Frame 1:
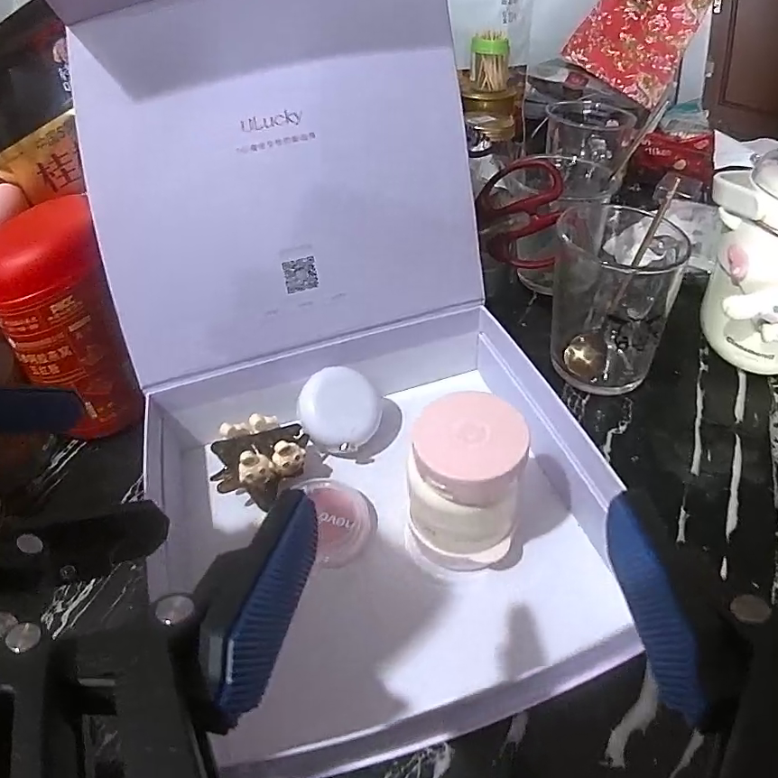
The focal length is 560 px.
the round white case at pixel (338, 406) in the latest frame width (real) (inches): 2.0
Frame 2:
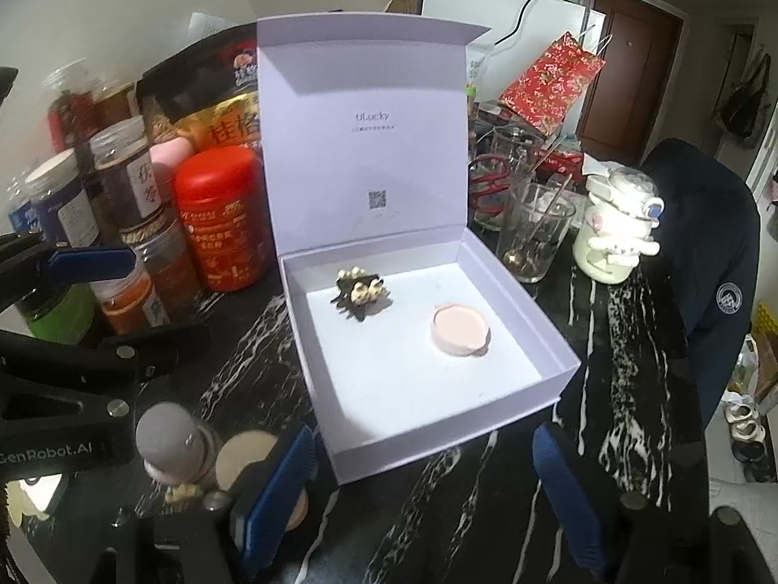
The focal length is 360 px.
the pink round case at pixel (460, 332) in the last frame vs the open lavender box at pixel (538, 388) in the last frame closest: open lavender box
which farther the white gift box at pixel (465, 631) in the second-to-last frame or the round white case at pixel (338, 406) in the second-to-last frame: round white case
